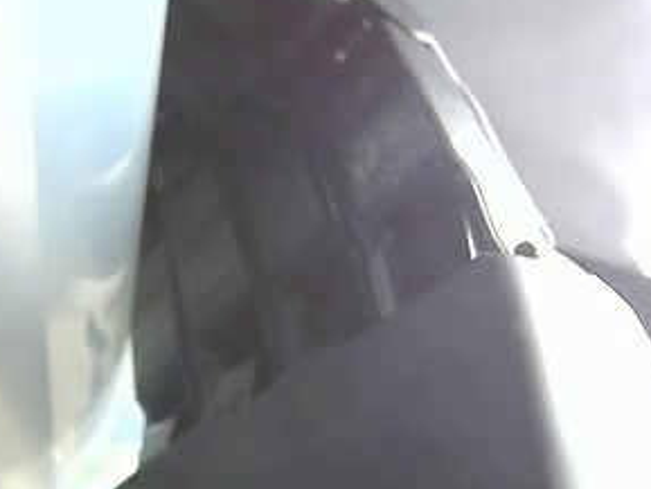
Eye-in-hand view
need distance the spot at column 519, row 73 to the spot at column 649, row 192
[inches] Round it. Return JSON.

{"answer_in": 4}

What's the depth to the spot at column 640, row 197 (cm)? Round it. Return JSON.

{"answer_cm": 42}

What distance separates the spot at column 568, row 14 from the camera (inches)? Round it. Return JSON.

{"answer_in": 14}

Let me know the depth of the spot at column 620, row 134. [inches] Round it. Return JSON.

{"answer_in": 16}

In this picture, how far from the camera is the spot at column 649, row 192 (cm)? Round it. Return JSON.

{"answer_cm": 42}

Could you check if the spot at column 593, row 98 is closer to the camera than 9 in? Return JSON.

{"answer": false}

